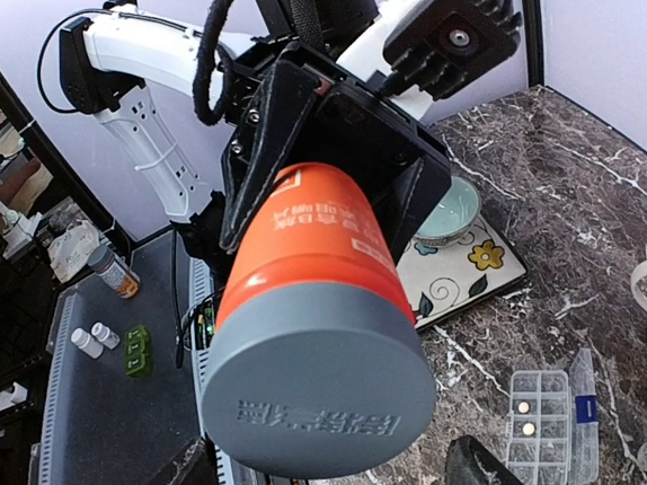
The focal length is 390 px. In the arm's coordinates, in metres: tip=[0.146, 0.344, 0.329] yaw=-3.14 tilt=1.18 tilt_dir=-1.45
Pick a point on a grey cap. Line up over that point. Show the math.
Grey cap: at (318, 380)
Going straight down, the gripper lands at: (331, 458)
Offset right in the picture ≈ 0.008 m (as if seen from straight overhead; perspective puts the point's pixel left of the landing spot)
Offset up in the picture ≈ 0.007 m
Picture right, in the arm's axes = (cos(yaw), sin(yaw)) = (cos(-3.14), sin(-3.14)) = (-1.000, -0.002)
Picture up, in the arm's axes = (-sin(yaw), cos(yaw)) = (0.002, -1.000)
Move = offset right × picture right + offset up × picture up = 0.008 × (-1.000, -0.002) + 0.007 × (0.002, -1.000) = (-0.008, -0.007) m
Target = tip + move = (0.146, 0.344) + (-0.008, -0.007) = (0.138, 0.337) m
Length of the move = √((-0.008)² + (-0.007)²) = 0.011 m
Lined up before the move (within 0.02 m)? 0.011 < 0.02, so yes
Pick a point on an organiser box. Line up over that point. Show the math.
Organiser box: at (539, 441)
Going straight down, the gripper lands at: (331, 458)
Offset right in the picture ≈ 0.128 m
Offset up in the picture ≈ 0.056 m
Picture right, in the arm's axes = (cos(yaw), sin(yaw)) = (cos(-3.14), sin(-3.14)) = (-1.000, -0.002)
Picture up, in the arm's axes = (-sin(yaw), cos(yaw)) = (0.002, -1.000)
Move = offset right × picture right + offset up × picture up = 0.128 × (-1.000, -0.002) + 0.056 × (0.002, -1.000) = (-0.128, -0.056) m
Target = tip + move = (0.146, 0.344) + (-0.128, -0.056) = (0.018, 0.288) m
Length of the move = √((-0.128)² + (-0.056)²) = 0.140 m
Lined up before the move (within 0.02 m)? 0.140 ≥ 0.02, so no
